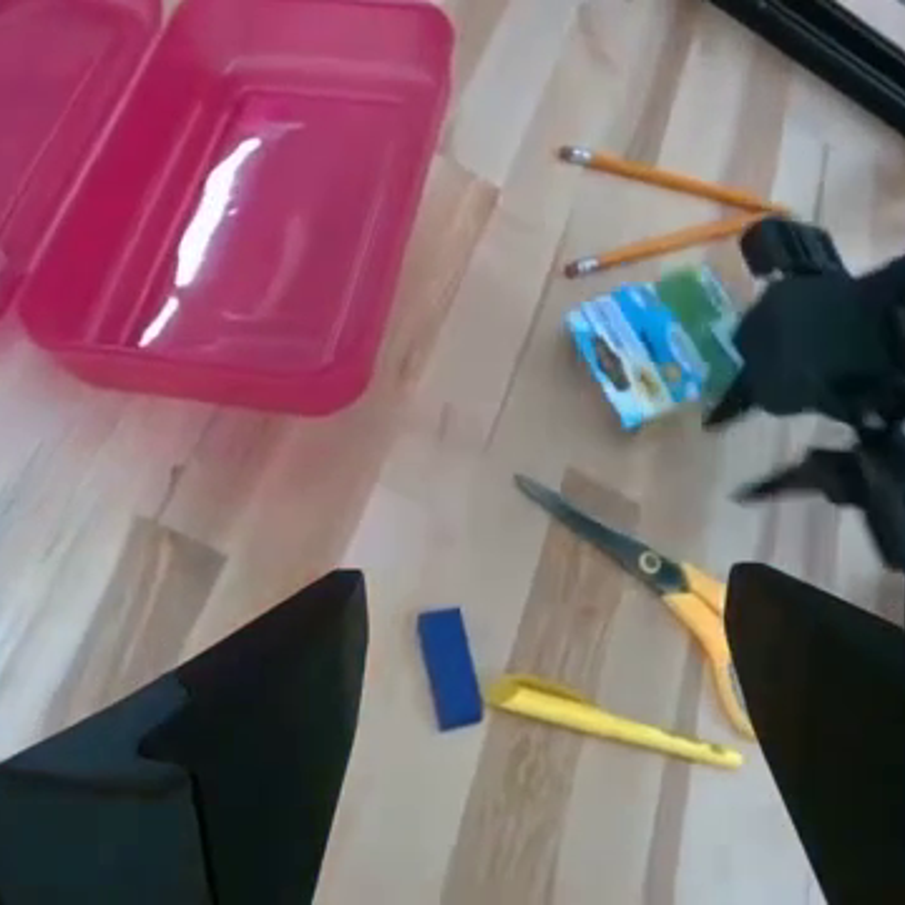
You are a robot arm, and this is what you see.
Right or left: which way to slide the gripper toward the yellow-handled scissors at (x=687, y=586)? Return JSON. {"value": "right"}
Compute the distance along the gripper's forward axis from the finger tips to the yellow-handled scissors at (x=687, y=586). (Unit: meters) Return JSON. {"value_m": 0.275}
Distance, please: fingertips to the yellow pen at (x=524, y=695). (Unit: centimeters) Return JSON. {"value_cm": 26.2}
